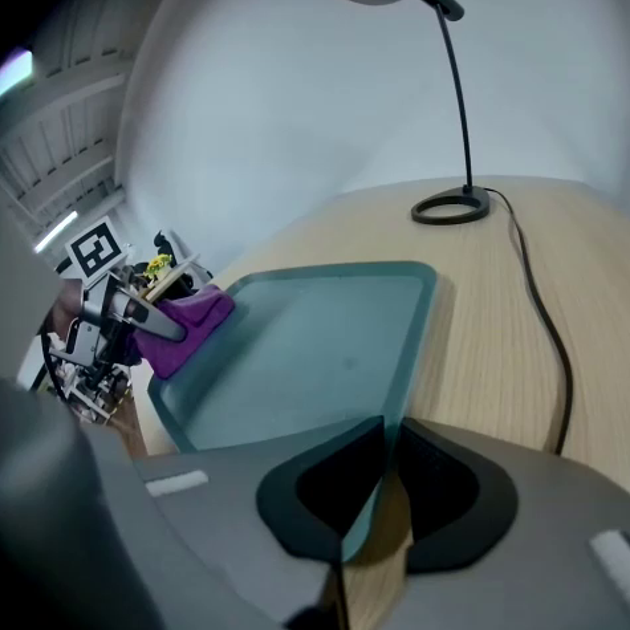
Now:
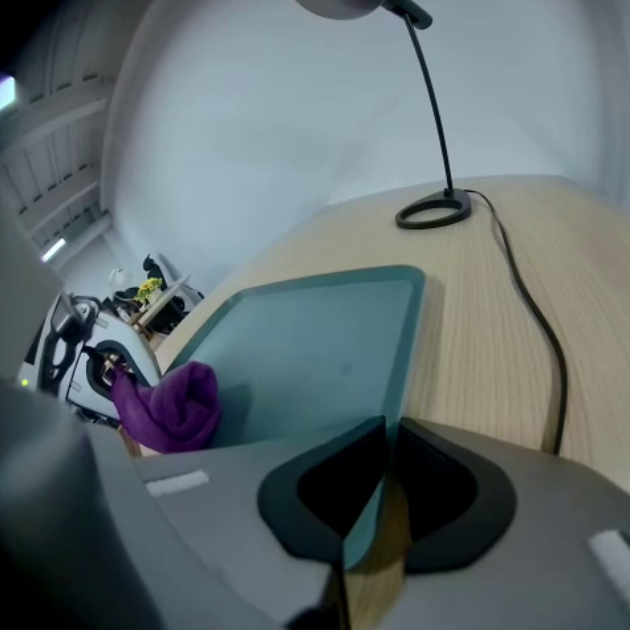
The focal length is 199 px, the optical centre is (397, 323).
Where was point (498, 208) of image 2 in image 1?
[516, 210]
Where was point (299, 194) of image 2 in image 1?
[315, 180]
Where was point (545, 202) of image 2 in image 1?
[564, 208]
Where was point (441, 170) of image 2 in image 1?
[461, 165]
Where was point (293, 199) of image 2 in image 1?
[309, 185]
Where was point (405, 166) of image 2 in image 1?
[424, 159]
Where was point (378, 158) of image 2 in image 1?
[398, 149]
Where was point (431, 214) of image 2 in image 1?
[448, 210]
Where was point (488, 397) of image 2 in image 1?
[492, 401]
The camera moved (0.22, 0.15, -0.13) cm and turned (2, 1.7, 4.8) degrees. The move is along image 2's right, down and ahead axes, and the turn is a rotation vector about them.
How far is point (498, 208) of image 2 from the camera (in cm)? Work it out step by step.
Match in image 1: (516, 210)
Lens distortion: too large to triangulate
Estimated depth ≈ 30.8 cm
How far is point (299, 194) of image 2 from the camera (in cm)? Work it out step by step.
Match in image 1: (315, 180)
Lens distortion: too large to triangulate
Estimated depth ≈ 74.7 cm
